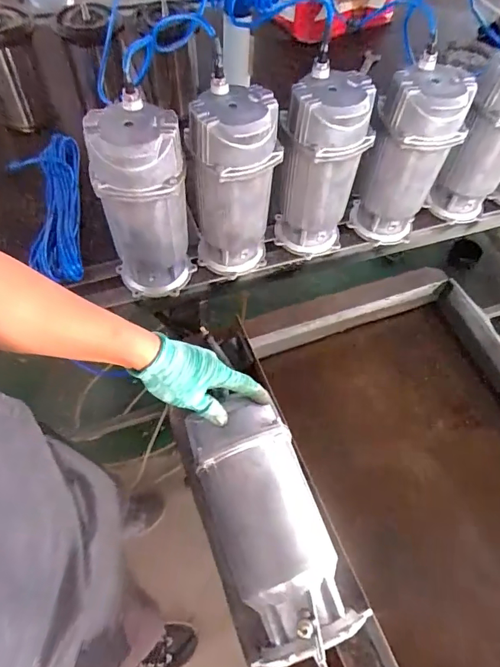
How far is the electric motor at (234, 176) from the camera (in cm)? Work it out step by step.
Edges: (224, 78), (245, 274)
Real span: about 32.4 cm
Span in pixels = sqrt((245 - 224)^2 + (274 - 78)^2) = 197 px
Focal length: about 450 px
Depth = focal length * real span / span in pixels = 450 * 32.4 / 197 = 74.0 cm
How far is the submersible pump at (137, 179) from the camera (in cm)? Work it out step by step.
Edges: (125, 88), (156, 297)
Real span: about 33.2 cm
Span in pixels = sqrt((156 - 125)^2 + (297 - 88)^2) = 211 px
Depth = focal length * real span / span in pixels = 450 * 33.2 / 211 = 70.8 cm
